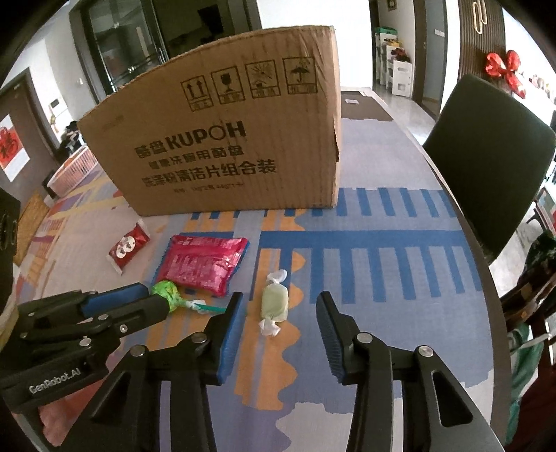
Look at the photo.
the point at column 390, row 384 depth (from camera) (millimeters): 49
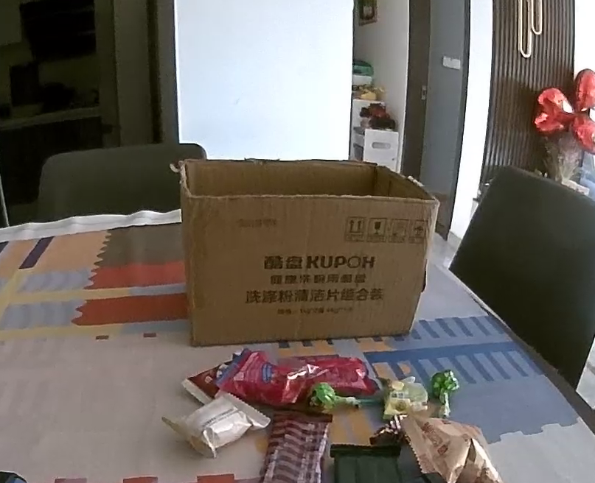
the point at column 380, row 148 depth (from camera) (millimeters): 3761
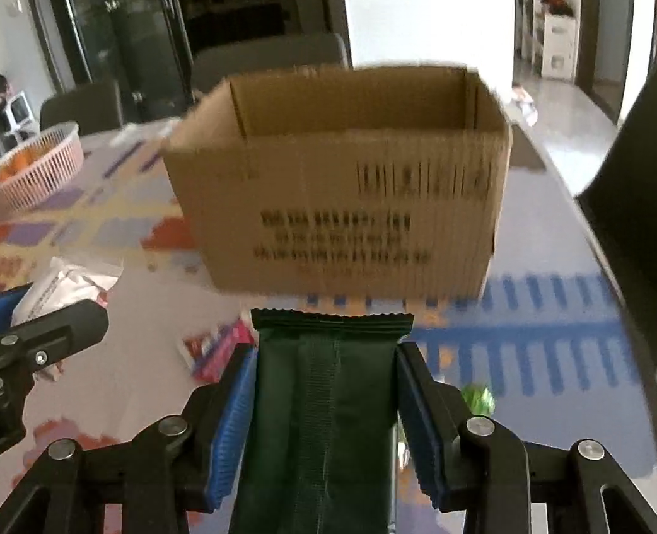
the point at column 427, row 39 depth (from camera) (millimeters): 1167
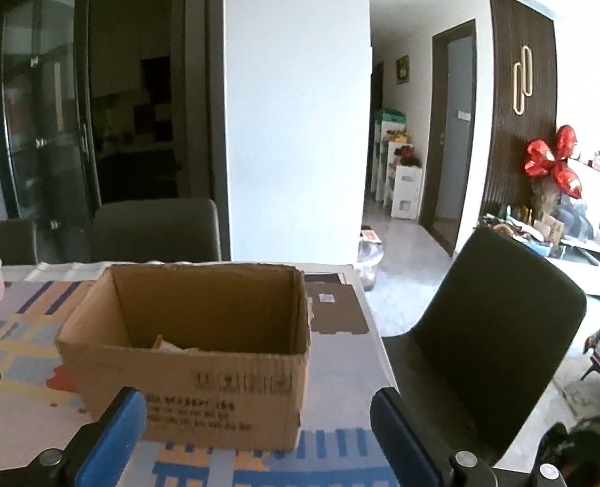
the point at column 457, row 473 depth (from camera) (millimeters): 61
